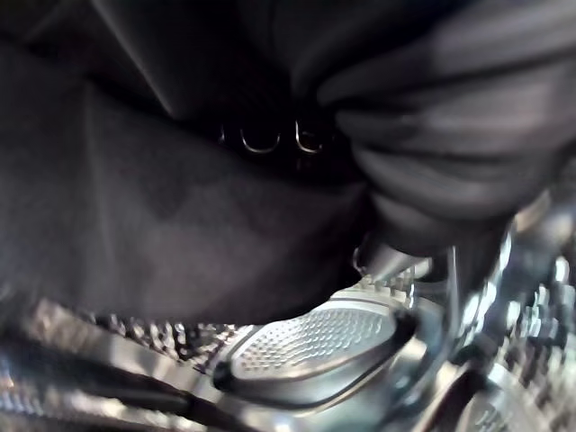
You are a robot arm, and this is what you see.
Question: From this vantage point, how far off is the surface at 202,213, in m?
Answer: Roughly 0.072 m from the viewpoint.

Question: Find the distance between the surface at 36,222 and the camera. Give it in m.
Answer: 0.072 m from the camera.

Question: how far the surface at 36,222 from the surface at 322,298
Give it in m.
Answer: Approximately 0.082 m.

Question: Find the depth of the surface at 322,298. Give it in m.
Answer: About 0.093 m.

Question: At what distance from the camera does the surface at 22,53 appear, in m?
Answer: Roughly 0.065 m.

